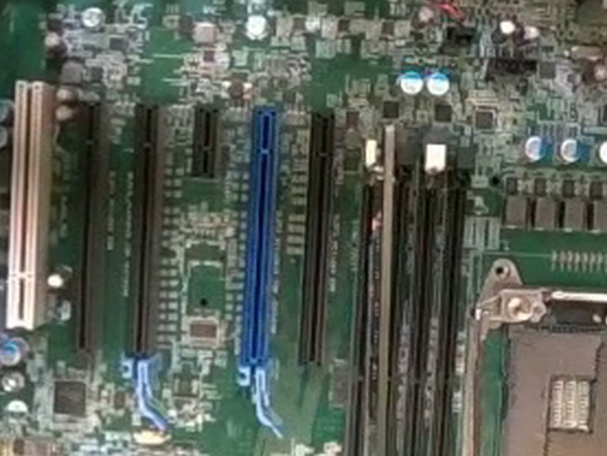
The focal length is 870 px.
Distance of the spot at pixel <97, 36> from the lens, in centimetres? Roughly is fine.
31 cm

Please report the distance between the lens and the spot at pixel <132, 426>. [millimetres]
315 mm

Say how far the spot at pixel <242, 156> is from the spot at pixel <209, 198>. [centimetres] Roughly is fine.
2 cm

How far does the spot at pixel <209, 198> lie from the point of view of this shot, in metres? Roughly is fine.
0.31 m

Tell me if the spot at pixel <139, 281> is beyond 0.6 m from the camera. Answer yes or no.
No

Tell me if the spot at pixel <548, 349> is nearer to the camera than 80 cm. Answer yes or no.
Yes

